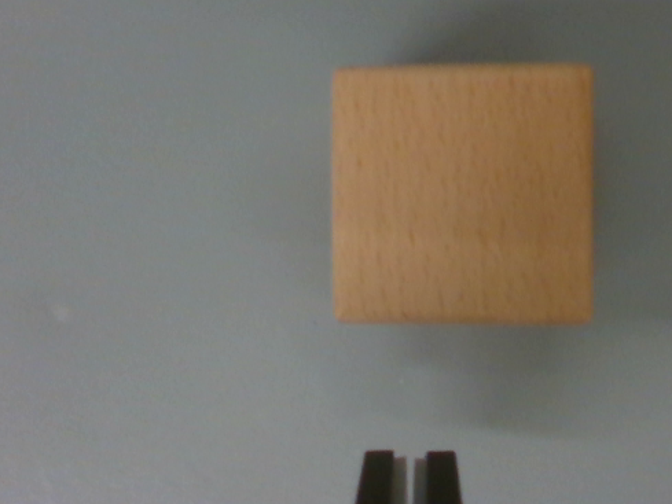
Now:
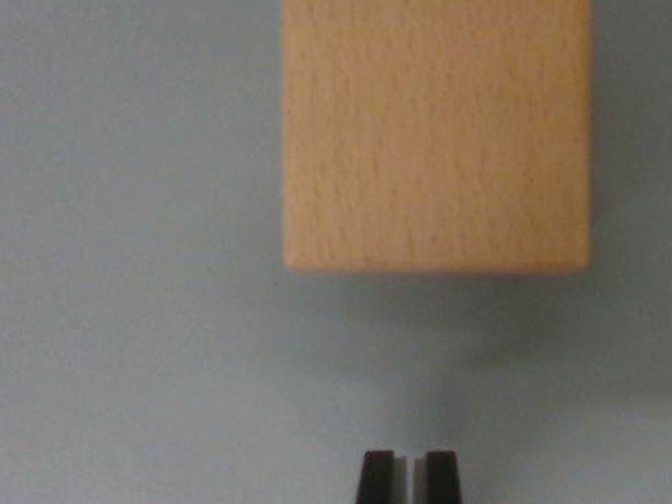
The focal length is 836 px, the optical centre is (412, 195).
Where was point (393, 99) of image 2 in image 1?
[426, 179]
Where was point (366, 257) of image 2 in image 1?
[403, 312]
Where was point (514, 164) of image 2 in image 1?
[528, 234]
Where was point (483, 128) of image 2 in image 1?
[501, 204]
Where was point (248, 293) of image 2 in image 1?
[290, 331]
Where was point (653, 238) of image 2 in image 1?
[646, 283]
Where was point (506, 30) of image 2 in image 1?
[521, 123]
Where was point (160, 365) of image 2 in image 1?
[212, 395]
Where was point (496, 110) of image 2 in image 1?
[513, 189]
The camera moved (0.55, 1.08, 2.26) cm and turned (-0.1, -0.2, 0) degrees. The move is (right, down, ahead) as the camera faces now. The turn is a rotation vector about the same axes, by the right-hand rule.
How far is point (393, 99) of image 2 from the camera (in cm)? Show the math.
In image 1: (426, 179)
Lens distortion: small
Without the rotation = (426, 179) rotated by (0.1, 0.2, 0) degrees = (429, 178)
Disparity in y = 178 - 99 = 79 px
Pixels from centre = 178 - 195 = -17 px
Depth = (focal length * move down - pixels from centre * move ahead) / disparity = (836 * 1.08 - (-17) * 2.26) / 79 = (902.88 - (-38.42)) / 79 = 941.3 / 79 = 11.9 cm
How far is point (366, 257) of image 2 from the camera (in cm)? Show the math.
In image 1: (403, 312)
Lens distortion: small
Without the rotation = (403, 312) rotated by (0.1, 0.2, 0) degrees = (406, 311)
Disparity in y = 311 - 257 = 54 px
Pixels from centre = 311 - 195 = 116 px
Depth = (focal length * move down - pixels from centre * move ahead) / disparity = (836 * 1.08 - 116 * 2.26) / 54 = (902.88 - 262.16) / 54 = 640.72 / 54 = 11.9 cm
